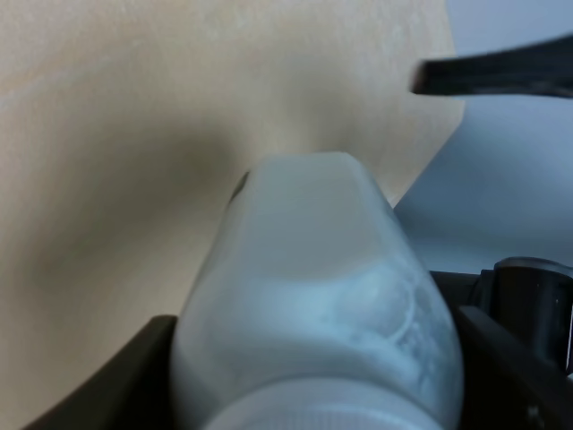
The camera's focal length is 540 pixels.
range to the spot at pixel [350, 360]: 8.9 centimetres
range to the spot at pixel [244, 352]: 8.9 centimetres
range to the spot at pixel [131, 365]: 9.1 centimetres
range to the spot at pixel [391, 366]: 9.3 centimetres
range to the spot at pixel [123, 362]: 9.2 centimetres
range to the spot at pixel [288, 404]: 8.1 centimetres
